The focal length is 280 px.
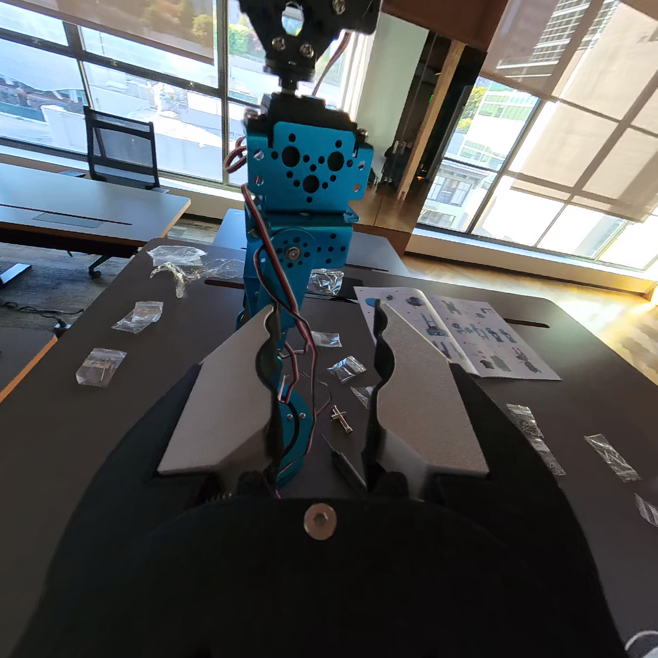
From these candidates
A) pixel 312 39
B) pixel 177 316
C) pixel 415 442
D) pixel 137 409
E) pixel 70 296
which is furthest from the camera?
pixel 70 296

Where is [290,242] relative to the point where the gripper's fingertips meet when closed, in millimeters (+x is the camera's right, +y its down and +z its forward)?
(-18, -27, -20)

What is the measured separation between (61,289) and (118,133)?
118.2 centimetres

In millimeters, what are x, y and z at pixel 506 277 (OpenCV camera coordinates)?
(2635, -765, 4093)

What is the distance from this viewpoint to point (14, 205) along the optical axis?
52.97 inches

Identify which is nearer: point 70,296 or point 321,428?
point 321,428

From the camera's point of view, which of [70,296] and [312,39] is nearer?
[312,39]

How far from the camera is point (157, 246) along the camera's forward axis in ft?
2.085

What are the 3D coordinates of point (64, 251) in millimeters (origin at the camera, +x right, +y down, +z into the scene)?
(-2133, -624, 2228)

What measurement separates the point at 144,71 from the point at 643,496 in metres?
4.053

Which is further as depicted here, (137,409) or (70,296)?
(70,296)

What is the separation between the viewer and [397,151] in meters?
2.669

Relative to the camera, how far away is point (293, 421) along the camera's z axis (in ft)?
0.976

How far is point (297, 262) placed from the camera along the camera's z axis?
14.2cm

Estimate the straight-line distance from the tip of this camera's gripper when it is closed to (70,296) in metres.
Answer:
2.463

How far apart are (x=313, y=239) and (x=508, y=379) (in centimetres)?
57.4

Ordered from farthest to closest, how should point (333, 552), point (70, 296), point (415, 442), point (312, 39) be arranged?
point (70, 296) → point (312, 39) → point (415, 442) → point (333, 552)

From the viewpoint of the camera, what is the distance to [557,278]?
4.413 meters

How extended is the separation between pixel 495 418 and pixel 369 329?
0.508 m

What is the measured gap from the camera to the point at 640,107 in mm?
3210

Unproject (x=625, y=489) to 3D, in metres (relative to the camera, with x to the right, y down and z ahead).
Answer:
(0.446, 0.242, 0.415)

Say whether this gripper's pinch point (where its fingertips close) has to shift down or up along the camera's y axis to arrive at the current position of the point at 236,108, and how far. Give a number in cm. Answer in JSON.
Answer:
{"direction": "up", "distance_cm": 224.5}

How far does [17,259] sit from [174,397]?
3.025 m

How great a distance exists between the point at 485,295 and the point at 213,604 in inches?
37.65

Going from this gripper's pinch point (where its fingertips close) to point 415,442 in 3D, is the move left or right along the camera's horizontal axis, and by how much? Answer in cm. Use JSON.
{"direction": "right", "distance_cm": 2.2}

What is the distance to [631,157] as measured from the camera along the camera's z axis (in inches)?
140.70

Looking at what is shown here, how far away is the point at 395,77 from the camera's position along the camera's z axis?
2.315 metres
